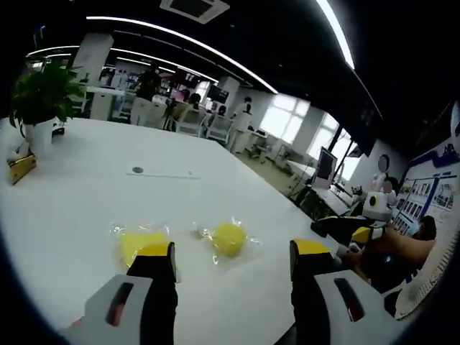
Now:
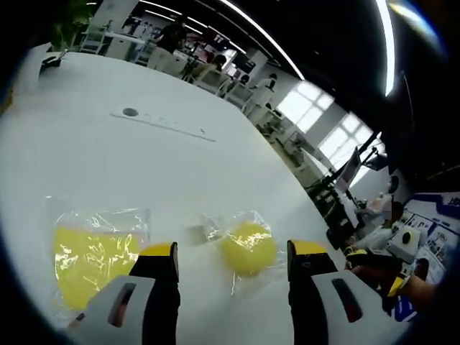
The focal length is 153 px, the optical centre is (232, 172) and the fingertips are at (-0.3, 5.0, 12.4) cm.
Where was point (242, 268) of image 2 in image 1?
[226, 252]
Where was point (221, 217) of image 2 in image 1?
[210, 224]
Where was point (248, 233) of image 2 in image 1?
[226, 228]
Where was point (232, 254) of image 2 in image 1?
[218, 243]
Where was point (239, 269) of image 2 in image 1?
[224, 251]
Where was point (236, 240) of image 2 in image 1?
[219, 234]
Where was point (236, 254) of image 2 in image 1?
[221, 243]
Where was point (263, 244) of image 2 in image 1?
[237, 234]
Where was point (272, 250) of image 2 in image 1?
[244, 237]
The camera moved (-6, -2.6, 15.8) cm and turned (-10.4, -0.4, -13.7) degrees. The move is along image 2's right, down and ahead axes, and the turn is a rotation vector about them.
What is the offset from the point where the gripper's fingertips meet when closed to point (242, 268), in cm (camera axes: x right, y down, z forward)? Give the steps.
In image 1: (226, 252)
Lens distortion: too large to triangulate
Depth by eye: about 17.3 cm
Right of the camera: about 1.3 cm
Down from the camera: about 12.7 cm
From the fingertips = (right, down, depth) - fingertips = (1.3, 12.7, 17.3) - (-0.3, 5.0, 12.4) = (1.6, 7.7, 4.9) cm
Between the fingers? no
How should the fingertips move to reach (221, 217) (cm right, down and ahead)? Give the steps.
In image 1: (210, 224)
Lens distortion: small
With the camera's turn undone = (210, 224) rotated by (10.4, 0.4, 13.7) degrees = (204, 189)
Parallax in y = 189 - 217 = -28 px
Pixels from centre = 189 - 172 = 17 px
Depth = (focal length * move down - pixels from centre * move ahead) / parallax = (153 * (-2.6) - 17 * 15.8) / (-28) = (-397.8 - 268.6) / (-28) = -666.4 / (-28) = 23.8 cm
Right of the camera: about -1.9 cm
Down from the camera: about 7.2 cm
From the fingertips = (right, down, depth) - fingertips = (-1.9, 7.2, 23.8) - (-0.3, 5.0, 12.4) = (-1.6, 2.2, 11.4) cm
Between the fingers? no
